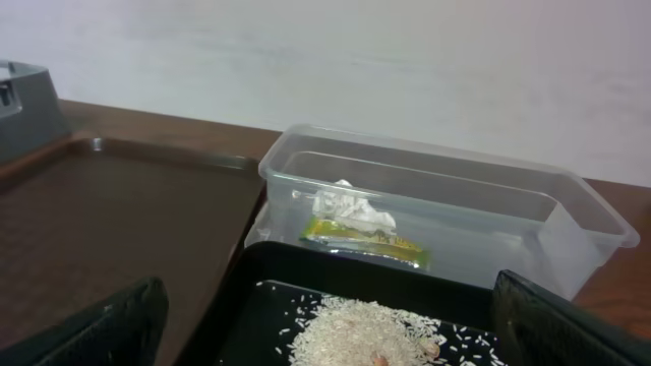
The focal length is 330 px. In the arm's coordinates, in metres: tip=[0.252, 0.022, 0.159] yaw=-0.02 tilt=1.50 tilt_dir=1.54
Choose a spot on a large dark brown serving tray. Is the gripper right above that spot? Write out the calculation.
Large dark brown serving tray: at (123, 211)
Going straight down, the gripper lands: below the picture
Offset right in the picture ≈ -0.218 m
Offset up in the picture ≈ 0.247 m
Picture right, in the arm's axes = (cos(yaw), sin(yaw)) = (cos(-0.02), sin(-0.02)) = (1.000, -0.020)
Picture up, in the arm's axes = (-sin(yaw), cos(yaw)) = (0.020, 1.000)
Move = offset right × picture right + offset up × picture up = -0.218 × (1.000, -0.020) + 0.247 × (0.020, 1.000) = (-0.213, 0.251) m
Target = tip + move = (0.252, 0.022) + (-0.213, 0.251) = (0.039, 0.273) m
Length of the move = √((-0.213)² + 0.251²) = 0.329 m
Lined up (within 0.02 m)? 0.329 ≥ 0.02, so no
